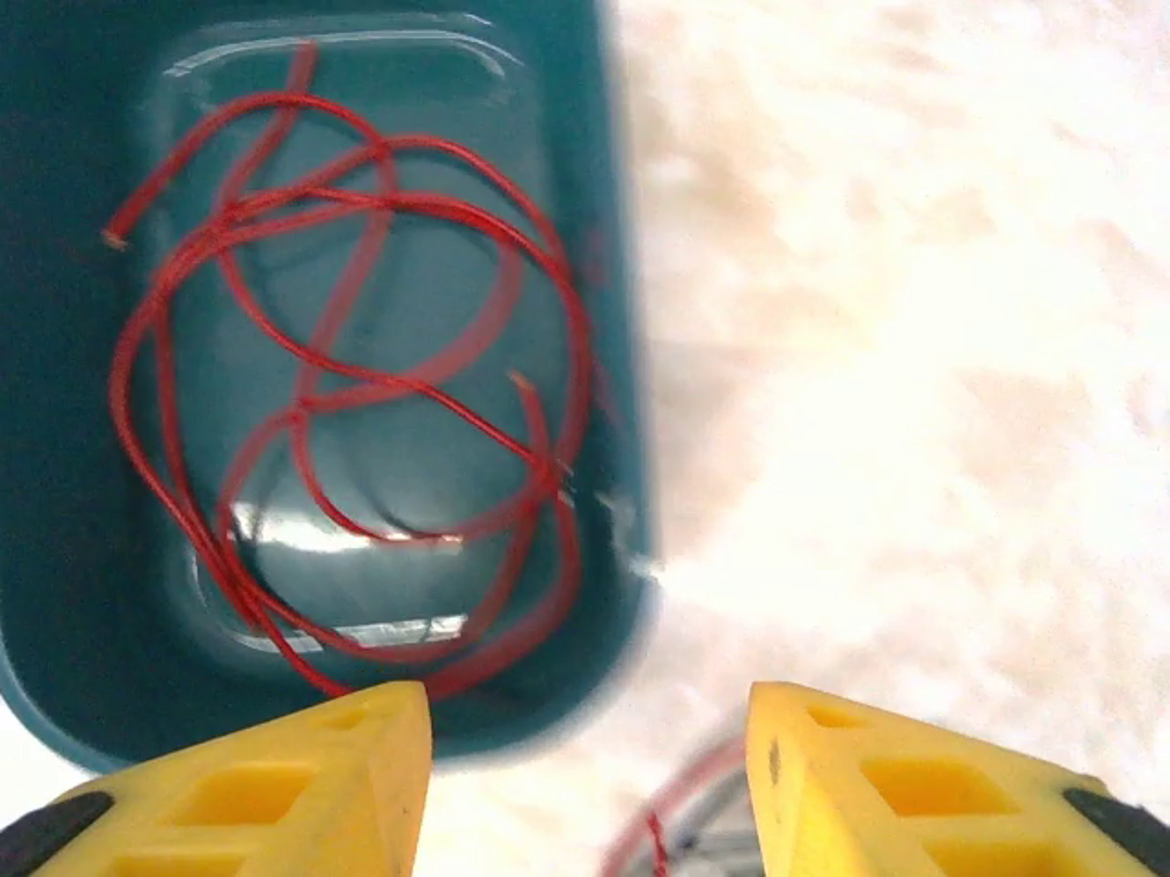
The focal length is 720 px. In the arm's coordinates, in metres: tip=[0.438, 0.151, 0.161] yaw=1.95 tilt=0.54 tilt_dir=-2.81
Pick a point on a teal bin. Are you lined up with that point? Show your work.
Teal bin: at (132, 665)
Spot straight below the gripper: (571, 597)
Offset right in the image ≈ -0.124 m
Offset up in the image ≈ -0.016 m
Image right, in the arm's axes = (cos(yaw), sin(yaw)) = (cos(1.95), sin(1.95)) = (-0.370, 0.929)
Image up, in the arm's axes = (-sin(yaw), cos(yaw)) = (-0.929, -0.370)
Move = offset right × image right + offset up × image up = -0.124 × (-0.370, 0.929) + (-0.016) × (-0.929, -0.370) = (0.061, -0.109) m
Target = tip + move = (0.438, 0.151) + (0.061, -0.109) = (0.499, 0.042) m
Length of the move = √(0.061² + (-0.109)²) = 0.125 m
Lined up (within 0.02 m)? 0.125 ≥ 0.02, so no
